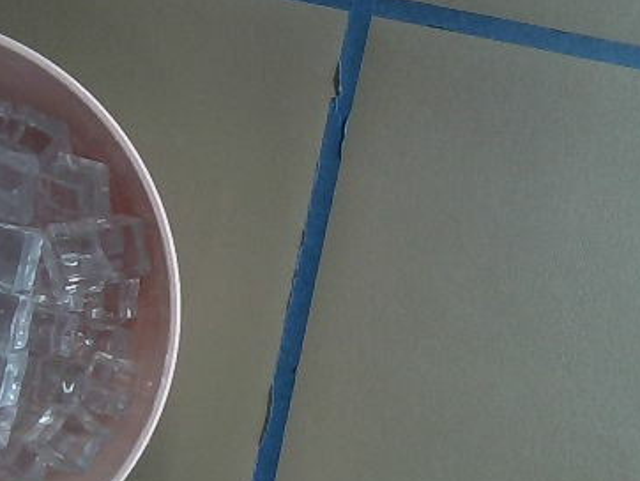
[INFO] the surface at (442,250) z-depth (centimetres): 37.8
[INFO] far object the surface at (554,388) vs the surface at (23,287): surface at (554,388)
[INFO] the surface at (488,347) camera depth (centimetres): 37.9
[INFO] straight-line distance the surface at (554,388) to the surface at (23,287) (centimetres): 23.8
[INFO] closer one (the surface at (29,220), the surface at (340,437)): surface at (29,220)
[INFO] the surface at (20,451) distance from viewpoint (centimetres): 31.9
